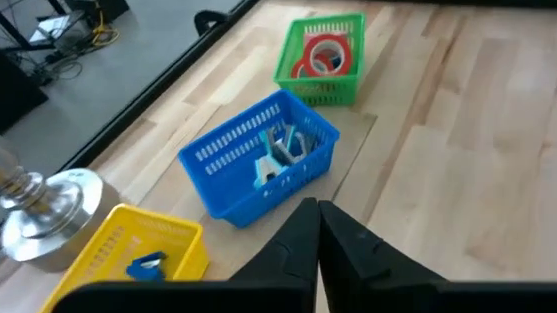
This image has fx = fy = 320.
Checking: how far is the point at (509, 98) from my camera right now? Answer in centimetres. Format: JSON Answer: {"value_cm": 38.2}
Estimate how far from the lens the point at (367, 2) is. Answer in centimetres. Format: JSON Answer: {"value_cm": 59.5}
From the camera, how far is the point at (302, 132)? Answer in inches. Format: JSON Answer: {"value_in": 16.0}
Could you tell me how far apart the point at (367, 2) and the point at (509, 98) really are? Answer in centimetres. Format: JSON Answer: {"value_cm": 32.4}
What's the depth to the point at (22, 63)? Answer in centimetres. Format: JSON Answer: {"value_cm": 259.5}
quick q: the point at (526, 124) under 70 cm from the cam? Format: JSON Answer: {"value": true}
